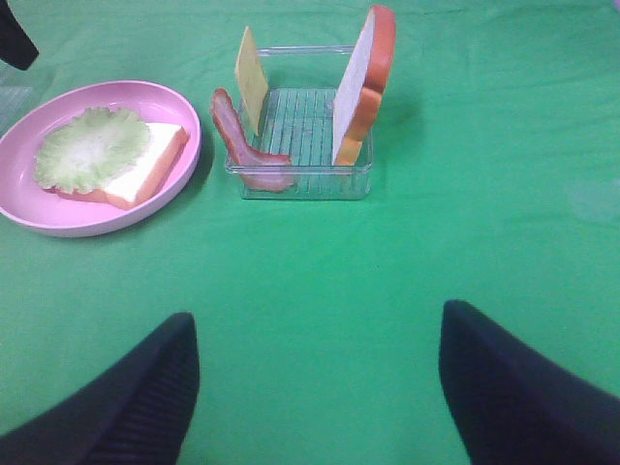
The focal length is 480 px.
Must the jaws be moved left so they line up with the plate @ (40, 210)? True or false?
True.
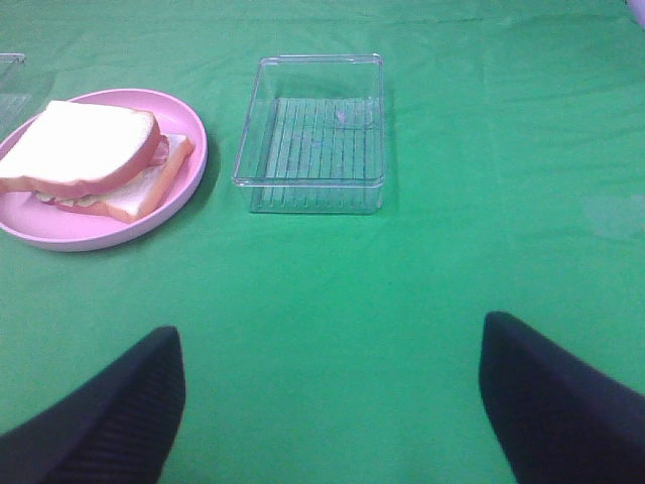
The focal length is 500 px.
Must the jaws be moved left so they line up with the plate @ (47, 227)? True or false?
True.
